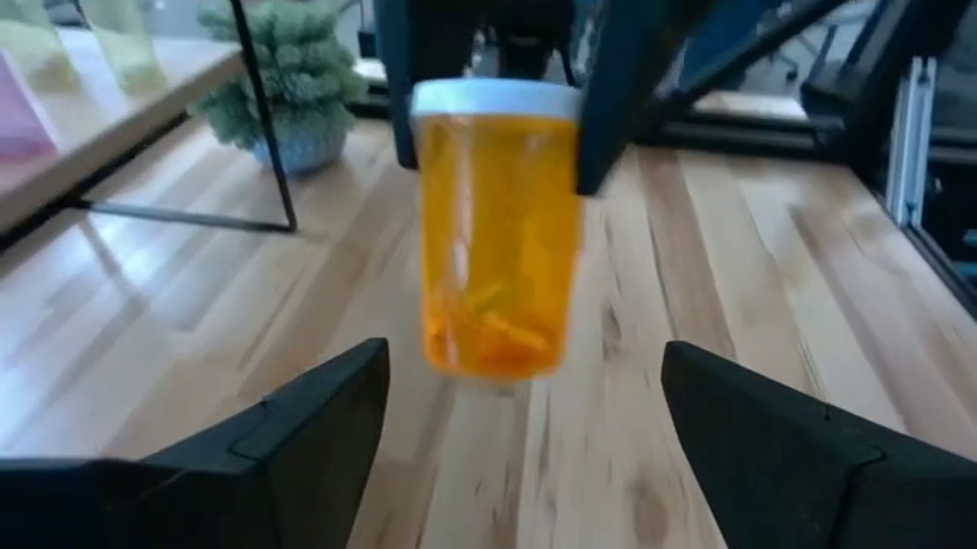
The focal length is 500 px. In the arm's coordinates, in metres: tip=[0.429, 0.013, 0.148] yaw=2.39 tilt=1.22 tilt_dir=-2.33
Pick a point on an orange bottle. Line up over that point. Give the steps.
Orange bottle: pixel (496, 124)
Spot straight below the gripper: below the image
Error right in the image ≈ -0.010 m
Error up in the image ≈ 0.026 m
Image right, in the arm's axes = (cos(yaw), sin(yaw)) = (cos(2.39), sin(2.39)) = (-0.731, 0.683)
Image up, in the arm's axes = (-sin(yaw), cos(yaw)) = (-0.683, -0.731)
Move = error right × image right + error up × image up = -0.010 × (-0.731, 0.683) + 0.026 × (-0.683, -0.731) = (-0.010, -0.026) m
New position = tip + move = (0.429, 0.013) + (-0.010, -0.026) = (0.419, -0.013) m
Length of the move = √((-0.010)² + (-0.026)²) = 0.028 m
Lined up already (within 0.02 m)? 0.028 ≥ 0.02, so no
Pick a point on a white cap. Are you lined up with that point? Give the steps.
White cap: pixel (460, 104)
Spot straight below the gripper: below the image
Error right in the image ≈ -0.017 m
Error up in the image ≈ 0.029 m
Image right, in the arm's axes = (cos(yaw), sin(yaw)) = (cos(2.39), sin(2.39)) = (-0.731, 0.683)
Image up, in the arm's axes = (-sin(yaw), cos(yaw)) = (-0.683, -0.731)
Move = error right × image right + error up × image up = -0.017 × (-0.731, 0.683) + 0.029 × (-0.683, -0.731) = (-0.007, -0.033) m
New position = tip + move = (0.429, 0.013) + (-0.007, -0.033) = (0.422, -0.020) m
Length of the move = √((-0.007)² + (-0.033)²) = 0.034 m
Lined up (within 0.02 m)? 0.034 ≥ 0.02, so no
